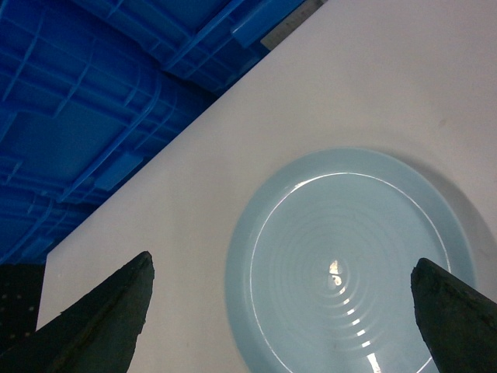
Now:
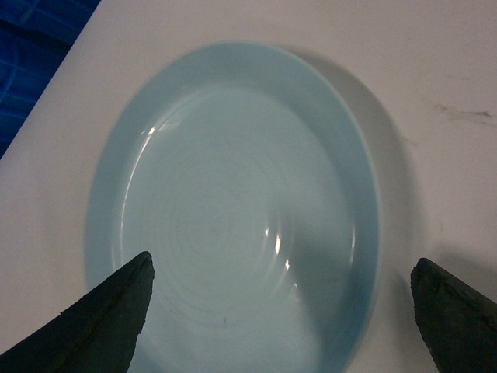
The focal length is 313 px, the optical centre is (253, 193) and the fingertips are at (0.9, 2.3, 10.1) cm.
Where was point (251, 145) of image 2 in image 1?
[372, 223]
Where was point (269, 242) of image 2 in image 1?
[378, 298]
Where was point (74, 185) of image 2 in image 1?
[208, 208]
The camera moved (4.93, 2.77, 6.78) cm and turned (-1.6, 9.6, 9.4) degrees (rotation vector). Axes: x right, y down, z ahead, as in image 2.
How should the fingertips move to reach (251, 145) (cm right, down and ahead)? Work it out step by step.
In image 1: (372, 223)
Lens distortion: small
Corrected for the turn = (372, 223) rotated by (1.6, -9.6, -9.4) degrees = (318, 198)
Disparity in x = 318 - 251 = 67 px
Pixels from centre = 318 - 253 = 65 px
Depth = (focal length * move right - pixels from centre * move ahead) / disparity = (313 * 4.93 - 65 * 6.78) / 67 = (1543.09 - 440.7) / 67 = 1102.39 / 67 = 16.5 cm
Right of the camera = (x - centre x) * depth / focal length = (251 - 253) * 16.5 / 313 = -0.1 cm
Down from the camera = (y - centre y) * depth / focal length = (145 - 193) * 16.5 / 313 = -2.5 cm
Offset = (right, down, depth) - fingertips = (-0.1, -2.5, 16.5) - (0.9, 2.3, 10.1) = (-1.0, -4.8, 6.4) cm
Between the fingers? no
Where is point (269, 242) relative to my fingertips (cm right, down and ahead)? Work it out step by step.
In image 1: (378, 298)
Lens distortion: small
Corrected for the turn = (378, 298) rotated by (1.6, -9.6, -9.4) degrees = (334, 267)
Disparity in x = 334 - 269 = 65 px
Pixels from centre = 334 - 253 = 81 px
Depth = (focal length * move right - pixels from centre * move ahead) / disparity = (313 * 4.93 - 81 * 6.78) / 65 = (1543.09 - 549.18) / 65 = 993.91 / 65 = 15.3 cm
Right of the camera = (x - centre x) * depth / focal length = (269 - 253) * 15.3 / 313 = 0.8 cm
Down from the camera = (y - centre y) * depth / focal length = (242 - 193) * 15.3 / 313 = 2.4 cm
Offset = (right, down, depth) - fingertips = (0.8, 2.4, 15.3) - (0.9, 2.3, 10.1) = (-0.1, 0.1, 5.2) cm
Between the fingers? no
